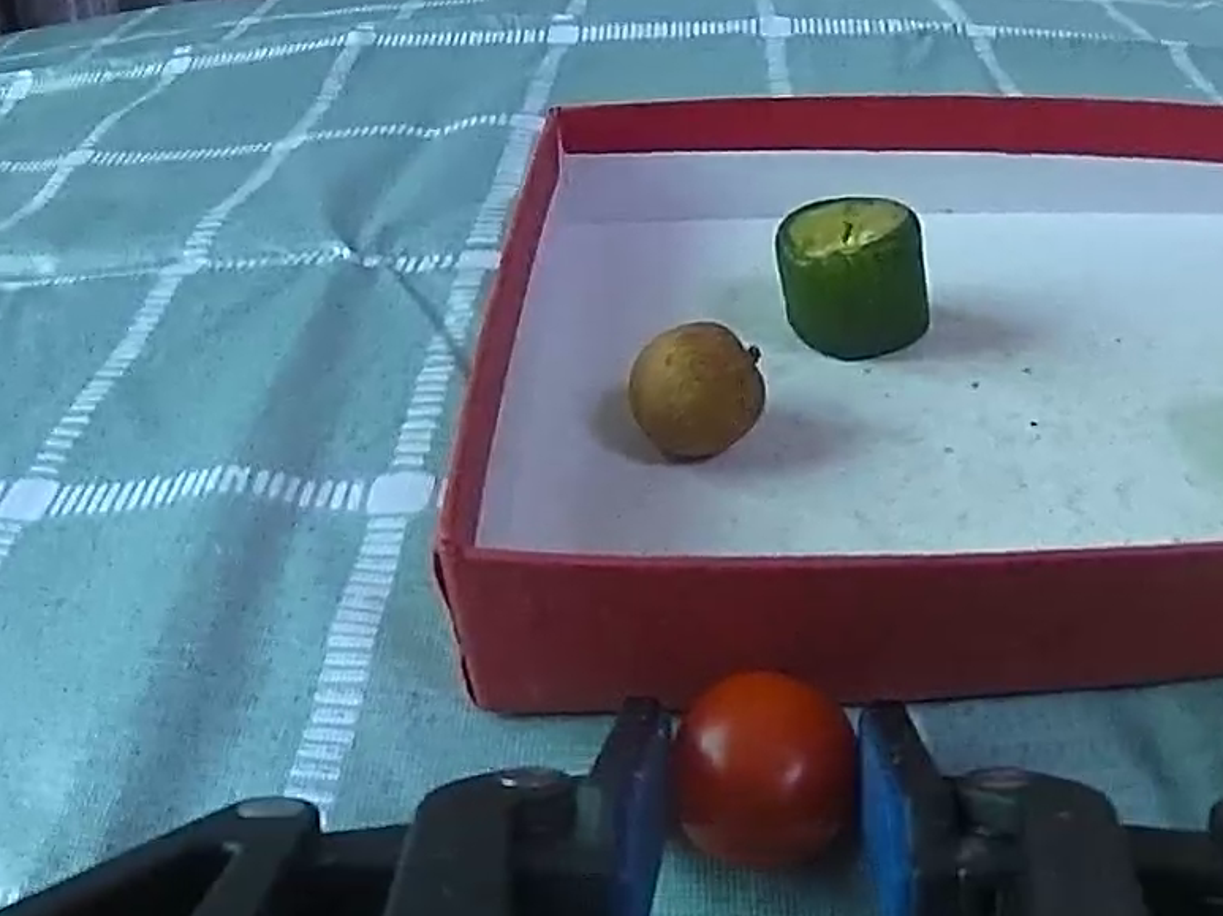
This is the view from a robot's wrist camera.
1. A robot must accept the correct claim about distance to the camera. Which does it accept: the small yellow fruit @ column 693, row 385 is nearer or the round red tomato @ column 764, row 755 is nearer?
the round red tomato is nearer
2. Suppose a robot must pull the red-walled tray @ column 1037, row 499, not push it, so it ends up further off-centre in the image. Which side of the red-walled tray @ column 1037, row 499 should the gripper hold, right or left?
right
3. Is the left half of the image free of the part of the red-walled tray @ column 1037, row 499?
yes
